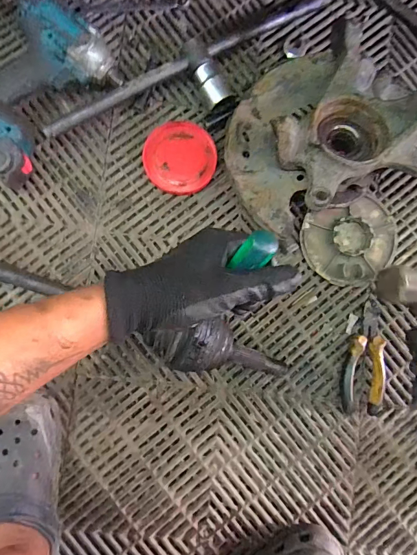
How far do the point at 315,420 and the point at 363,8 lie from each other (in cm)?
61.2

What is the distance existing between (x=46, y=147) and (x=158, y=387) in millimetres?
370

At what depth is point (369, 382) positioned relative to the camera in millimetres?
515

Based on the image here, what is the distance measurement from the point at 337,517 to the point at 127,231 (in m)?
0.49

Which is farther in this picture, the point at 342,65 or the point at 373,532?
the point at 373,532

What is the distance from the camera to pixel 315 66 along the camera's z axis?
0.47 metres

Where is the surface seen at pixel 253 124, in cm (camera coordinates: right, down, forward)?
(5.7, -19.3, 45.9)

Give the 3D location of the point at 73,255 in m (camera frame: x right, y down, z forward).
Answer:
(-0.189, -0.030, 0.508)

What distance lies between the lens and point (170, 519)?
49.0cm

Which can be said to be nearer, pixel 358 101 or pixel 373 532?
pixel 358 101

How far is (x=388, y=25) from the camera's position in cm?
54.4

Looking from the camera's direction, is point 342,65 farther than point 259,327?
No

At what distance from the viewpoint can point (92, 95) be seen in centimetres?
50.9

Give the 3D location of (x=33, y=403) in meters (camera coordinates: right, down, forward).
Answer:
(-0.215, 0.156, 0.448)

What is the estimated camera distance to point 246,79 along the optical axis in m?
0.53

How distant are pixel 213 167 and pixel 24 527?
49.8cm

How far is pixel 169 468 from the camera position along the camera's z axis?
49.5 centimetres

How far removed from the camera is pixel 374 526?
507 millimetres

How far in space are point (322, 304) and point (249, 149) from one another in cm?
24.1

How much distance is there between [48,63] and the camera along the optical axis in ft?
1.53

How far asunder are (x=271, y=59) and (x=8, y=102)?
1.208 ft
